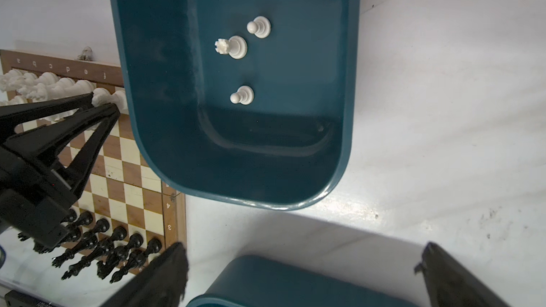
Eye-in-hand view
[request] Where's the rook relative to you, gripper frame, all three ways?
Options: left: 5.6cm, then down: 4.7cm, then forward: 14.8cm | right: 5.6cm, then up: 4.7cm, then forward: 14.8cm | left: 5.6cm, then up: 4.7cm, then forward: 14.8cm | right: 5.6cm, then down: 4.7cm, then forward: 14.8cm
[reply] left: 5.6cm, then up: 4.7cm, then forward: 14.8cm
